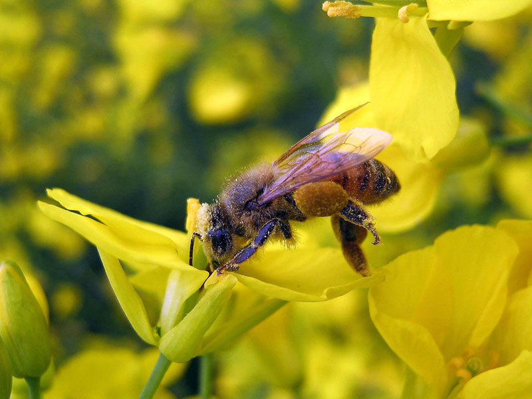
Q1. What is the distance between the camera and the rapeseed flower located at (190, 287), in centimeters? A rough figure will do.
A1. 6 centimeters

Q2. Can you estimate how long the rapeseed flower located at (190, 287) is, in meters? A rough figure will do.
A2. 0.02 meters

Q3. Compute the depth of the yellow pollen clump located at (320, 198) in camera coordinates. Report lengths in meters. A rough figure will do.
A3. 0.06 meters

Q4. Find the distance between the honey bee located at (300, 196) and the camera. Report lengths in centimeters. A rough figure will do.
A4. 6 centimeters

